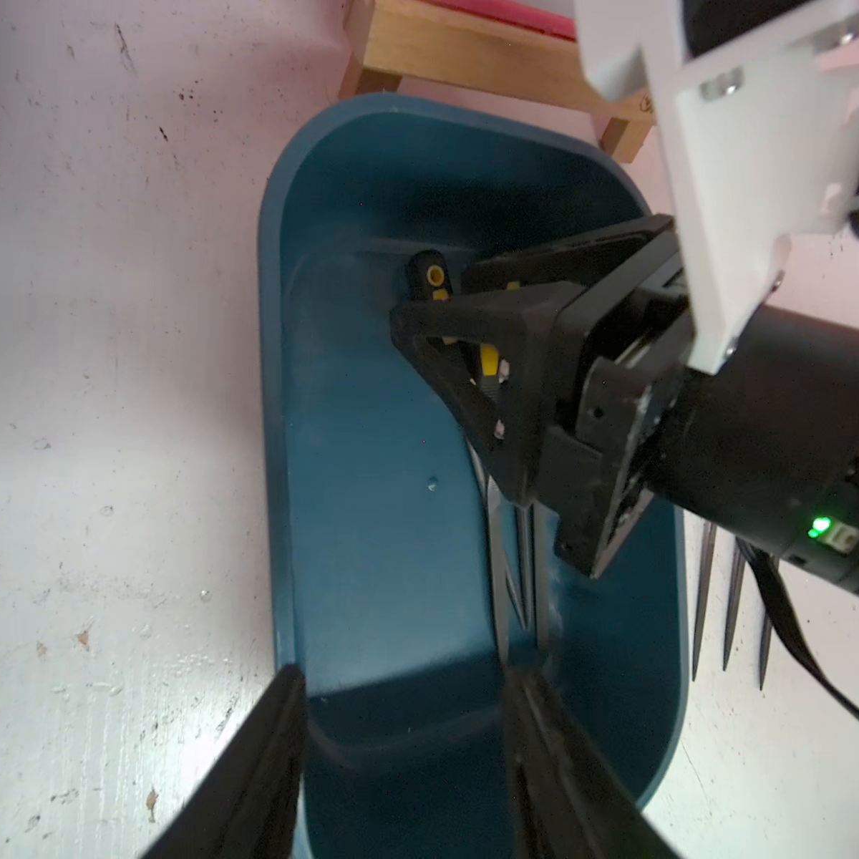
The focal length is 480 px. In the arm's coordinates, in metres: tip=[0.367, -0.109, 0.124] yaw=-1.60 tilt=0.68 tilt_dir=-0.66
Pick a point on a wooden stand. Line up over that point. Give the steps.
Wooden stand: at (409, 37)
Where the gripper would land: (289, 573)
Error right in the image ≈ 0.027 m
Error up in the image ≈ 0.176 m
Image right, in the arm's axes = (cos(yaw), sin(yaw)) = (cos(-1.60), sin(-1.60)) = (-0.029, -1.000)
Image up, in the arm's axes = (-sin(yaw), cos(yaw)) = (1.000, -0.029)
Move = error right × image right + error up × image up = 0.027 × (-0.029, -1.000) + 0.176 × (1.000, -0.029) = (0.175, -0.032) m
Goal = tip + move = (0.367, -0.109) + (0.175, -0.032) = (0.542, -0.141) m
Length of the move = √(0.175² + (-0.032)²) = 0.178 m
Lined up before moving (within 0.02 m)? 0.178 ≥ 0.02, so no
